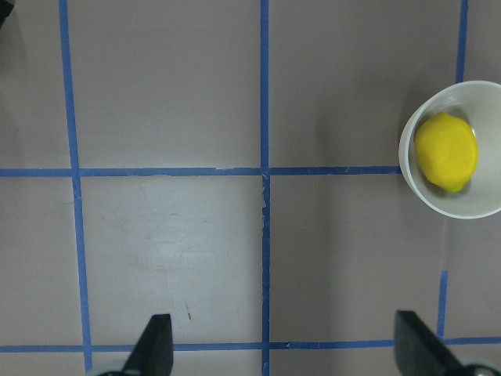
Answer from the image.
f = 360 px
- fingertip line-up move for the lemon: Right 20.4cm and up 7.0cm.
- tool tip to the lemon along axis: 25.9cm.
